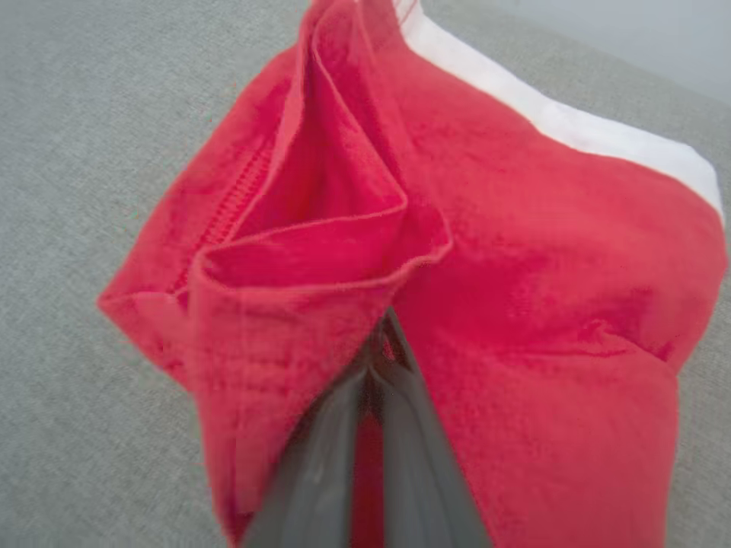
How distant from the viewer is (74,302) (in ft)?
0.44

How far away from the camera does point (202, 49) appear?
183mm

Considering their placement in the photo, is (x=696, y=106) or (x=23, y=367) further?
(x=696, y=106)

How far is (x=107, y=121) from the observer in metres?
0.17

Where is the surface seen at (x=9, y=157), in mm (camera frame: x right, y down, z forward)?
(-155, -51, 165)

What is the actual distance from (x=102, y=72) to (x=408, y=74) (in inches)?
5.66

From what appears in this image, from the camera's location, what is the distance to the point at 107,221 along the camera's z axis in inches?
5.72

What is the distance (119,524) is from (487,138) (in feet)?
0.61

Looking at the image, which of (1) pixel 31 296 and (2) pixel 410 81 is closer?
(1) pixel 31 296

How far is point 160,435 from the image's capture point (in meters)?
0.11

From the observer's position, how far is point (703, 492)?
0.304 ft

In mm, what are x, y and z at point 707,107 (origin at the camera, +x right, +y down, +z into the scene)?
(157, -77, 161)

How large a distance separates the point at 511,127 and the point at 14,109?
0.743 feet

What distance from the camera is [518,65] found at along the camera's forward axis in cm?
17.4

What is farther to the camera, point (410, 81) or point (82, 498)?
point (410, 81)

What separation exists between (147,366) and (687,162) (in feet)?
0.71

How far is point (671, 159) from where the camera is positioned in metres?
0.14
